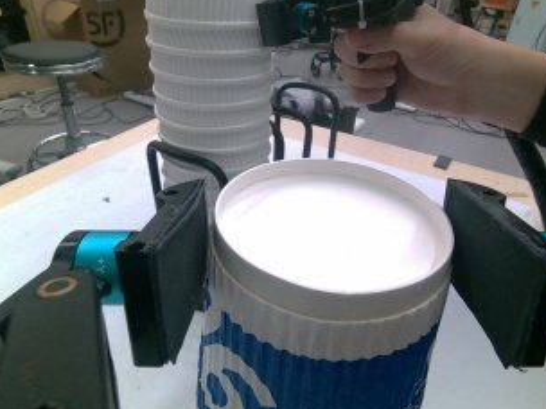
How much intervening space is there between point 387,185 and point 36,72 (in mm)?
1461

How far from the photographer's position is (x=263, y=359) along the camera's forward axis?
80mm

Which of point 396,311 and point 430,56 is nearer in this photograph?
point 396,311

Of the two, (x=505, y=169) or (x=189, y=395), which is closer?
(x=189, y=395)

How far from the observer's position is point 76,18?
217.9 cm

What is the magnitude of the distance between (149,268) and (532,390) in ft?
1.00

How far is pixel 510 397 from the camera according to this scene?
259 millimetres

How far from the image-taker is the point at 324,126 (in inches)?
76.92

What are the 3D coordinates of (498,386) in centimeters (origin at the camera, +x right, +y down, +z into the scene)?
(15.8, 12.8, 26.5)

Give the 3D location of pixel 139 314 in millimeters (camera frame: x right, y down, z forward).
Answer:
(-25, 21, 75)

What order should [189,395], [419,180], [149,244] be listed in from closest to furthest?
1. [149,244]
2. [189,395]
3. [419,180]

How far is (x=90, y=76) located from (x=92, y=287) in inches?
104.04

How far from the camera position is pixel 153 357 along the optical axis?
78 mm

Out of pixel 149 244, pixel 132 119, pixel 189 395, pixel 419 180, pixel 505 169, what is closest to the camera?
pixel 149 244

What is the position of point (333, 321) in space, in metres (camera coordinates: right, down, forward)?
(0.011, 0.022, 0.073)

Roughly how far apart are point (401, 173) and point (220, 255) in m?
0.48

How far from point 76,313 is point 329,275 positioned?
4.6 centimetres

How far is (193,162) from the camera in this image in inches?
9.51

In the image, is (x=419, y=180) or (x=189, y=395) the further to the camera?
(x=419, y=180)

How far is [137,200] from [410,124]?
2266 millimetres

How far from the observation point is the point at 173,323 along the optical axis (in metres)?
0.08

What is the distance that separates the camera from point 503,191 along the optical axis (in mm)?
519

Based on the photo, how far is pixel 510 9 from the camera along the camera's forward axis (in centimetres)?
444.6
